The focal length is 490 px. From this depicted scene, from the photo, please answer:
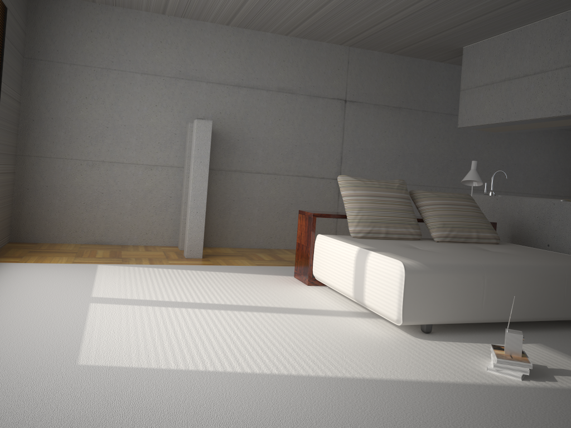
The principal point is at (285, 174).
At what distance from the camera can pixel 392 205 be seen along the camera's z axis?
487cm

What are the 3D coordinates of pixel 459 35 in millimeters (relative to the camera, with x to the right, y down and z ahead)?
(2355, -1881, 6684)

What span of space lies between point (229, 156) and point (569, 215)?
4.27 meters

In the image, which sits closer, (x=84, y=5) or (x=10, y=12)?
(x=10, y=12)

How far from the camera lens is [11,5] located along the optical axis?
532 cm

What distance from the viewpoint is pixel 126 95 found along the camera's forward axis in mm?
6555

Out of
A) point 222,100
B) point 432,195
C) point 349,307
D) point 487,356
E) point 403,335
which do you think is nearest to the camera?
point 487,356

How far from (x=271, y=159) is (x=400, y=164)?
2.16 m

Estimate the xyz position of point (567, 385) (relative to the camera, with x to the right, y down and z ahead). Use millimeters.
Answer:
(1566, 1172, 2738)

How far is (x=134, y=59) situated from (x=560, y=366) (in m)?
5.81

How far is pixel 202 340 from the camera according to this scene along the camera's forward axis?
3034 millimetres

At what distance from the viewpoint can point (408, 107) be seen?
26.1 feet

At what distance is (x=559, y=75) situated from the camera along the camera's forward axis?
5572mm

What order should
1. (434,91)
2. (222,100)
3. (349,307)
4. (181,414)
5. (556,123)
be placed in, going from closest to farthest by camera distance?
1. (181,414)
2. (349,307)
3. (556,123)
4. (222,100)
5. (434,91)

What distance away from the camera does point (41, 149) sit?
6236 mm

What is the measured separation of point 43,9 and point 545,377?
21.4 ft

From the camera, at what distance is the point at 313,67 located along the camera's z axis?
24.3ft

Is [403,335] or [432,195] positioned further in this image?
[432,195]

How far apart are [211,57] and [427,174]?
392cm

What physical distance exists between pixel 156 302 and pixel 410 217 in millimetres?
2551

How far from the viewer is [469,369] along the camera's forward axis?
2869mm

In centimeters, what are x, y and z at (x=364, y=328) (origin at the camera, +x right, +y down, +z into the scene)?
(57, 111, 354)

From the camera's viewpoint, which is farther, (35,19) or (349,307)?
(35,19)
